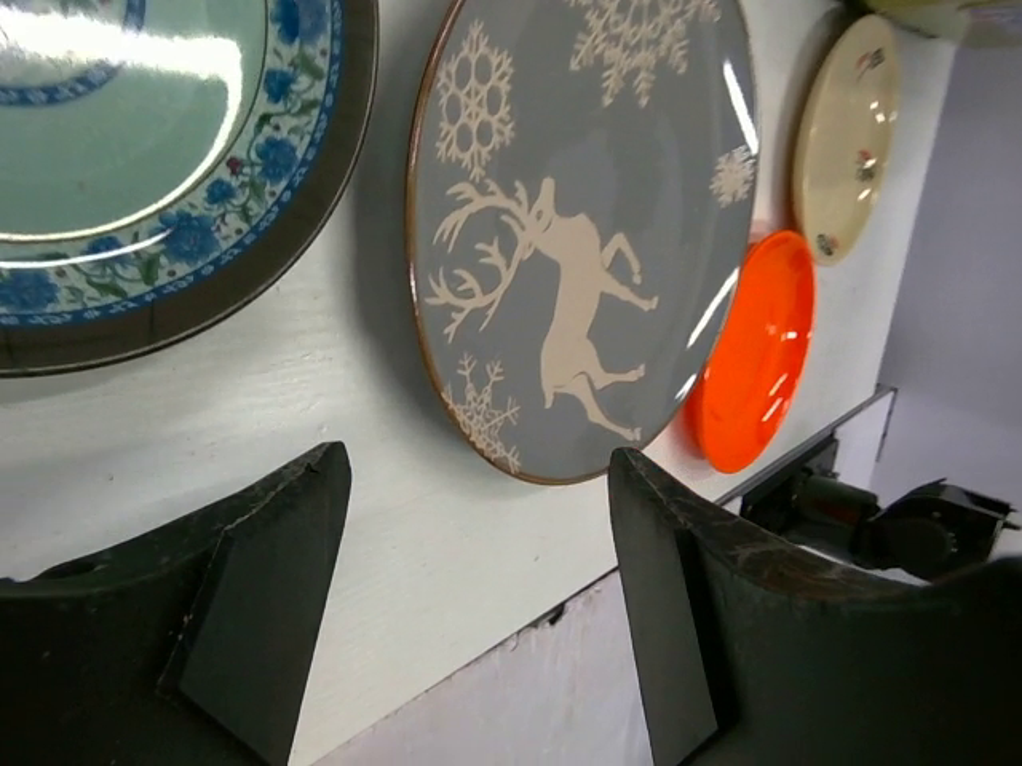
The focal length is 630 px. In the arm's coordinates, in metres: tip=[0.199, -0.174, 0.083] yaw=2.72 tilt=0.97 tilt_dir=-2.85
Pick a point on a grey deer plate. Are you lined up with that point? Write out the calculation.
Grey deer plate: pixel (583, 240)
Going straight down, the gripper lands at: (326, 399)
Offset right in the image ≈ 0.112 m
Offset up in the image ≈ 0.041 m
Image right, in the arm's axes = (cos(yaw), sin(yaw)) = (cos(2.72), sin(2.72)) = (-0.912, 0.409)
Image up, in the arm's axes = (-sin(yaw), cos(yaw)) = (-0.409, -0.912)
Move = offset right × image right + offset up × image up = 0.112 × (-0.912, 0.409) + 0.041 × (-0.409, -0.912) = (-0.119, 0.008) m
New position = tip + move = (0.199, -0.174) + (-0.119, 0.008) = (0.080, -0.166) m
Length of the move = √((-0.119)² + 0.008²) = 0.119 m
Lined up (within 0.02 m)? 0.119 ≥ 0.02, so no
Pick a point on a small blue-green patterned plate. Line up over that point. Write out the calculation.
Small blue-green patterned plate: pixel (144, 160)
Going straight down, the gripper lands at: (326, 399)
Offset right in the image ≈ -0.043 m
Offset up in the image ≈ 0.068 m
Image right, in the arm's axes = (cos(yaw), sin(yaw)) = (cos(2.72), sin(2.72)) = (-0.912, 0.409)
Image up, in the arm's axes = (-sin(yaw), cos(yaw)) = (-0.409, -0.912)
Move = offset right × image right + offset up × image up = -0.043 × (-0.912, 0.409) + 0.068 × (-0.409, -0.912) = (0.011, -0.080) m
New position = tip + move = (0.199, -0.174) + (0.011, -0.080) = (0.210, -0.254) m
Length of the move = √(0.011² + (-0.080)²) = 0.081 m
Lined up already (within 0.02 m)? 0.081 ≥ 0.02, so no
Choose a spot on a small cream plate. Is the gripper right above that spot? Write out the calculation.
Small cream plate: pixel (847, 136)
Going straight down, the gripper lands at: (326, 399)
Offset right in the image ≈ 0.400 m
Offset up in the image ≈ 0.094 m
Image right, in the arm's axes = (cos(yaw), sin(yaw)) = (cos(2.72), sin(2.72)) = (-0.912, 0.409)
Image up, in the arm's axes = (-sin(yaw), cos(yaw)) = (-0.409, -0.912)
Move = offset right × image right + offset up × image up = 0.400 × (-0.912, 0.409) + 0.094 × (-0.409, -0.912) = (-0.403, 0.078) m
New position = tip + move = (0.199, -0.174) + (-0.403, 0.078) = (-0.204, -0.096) m
Length of the move = √((-0.403)² + 0.078²) = 0.410 m
Lined up (within 0.02 m)? 0.410 ≥ 0.02, so no
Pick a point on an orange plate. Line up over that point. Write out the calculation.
Orange plate: pixel (754, 351)
Going straight down, the gripper lands at: (326, 399)
Offset right in the image ≈ 0.301 m
Offset up in the image ≈ -0.040 m (measured parallel to the ground, though from here the point appears above the landing spot)
Image right, in the arm's axes = (cos(yaw), sin(yaw)) = (cos(2.72), sin(2.72)) = (-0.912, 0.409)
Image up, in the arm's axes = (-sin(yaw), cos(yaw)) = (-0.409, -0.912)
Move = offset right × image right + offset up × image up = 0.301 × (-0.912, 0.409) + (-0.040) × (-0.409, -0.912) = (-0.258, 0.160) m
New position = tip + move = (0.199, -0.174) + (-0.258, 0.160) = (-0.059, -0.014) m
Length of the move = √((-0.258)² + 0.160²) = 0.304 m
Lined up already (within 0.02 m)? 0.304 ≥ 0.02, so no
